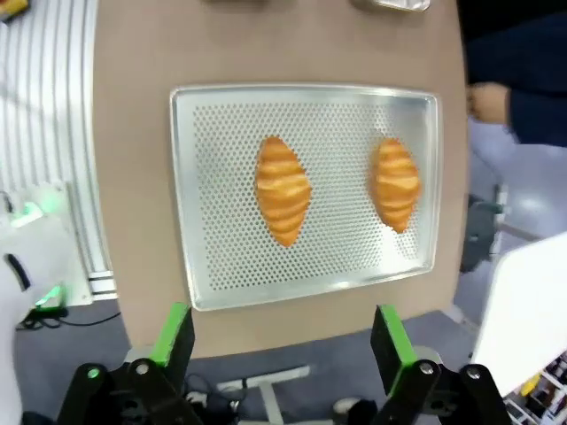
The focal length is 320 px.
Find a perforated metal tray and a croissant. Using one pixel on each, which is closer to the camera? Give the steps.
Perforated metal tray: pixel (333, 124), depth ≈ 43.7 cm
Croissant: pixel (282, 183), depth ≈ 39.3 cm
Depths: 39.3 < 43.7
Closer to the camera: croissant
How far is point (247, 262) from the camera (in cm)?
45.2
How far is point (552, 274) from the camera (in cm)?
69.3
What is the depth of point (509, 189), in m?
1.72
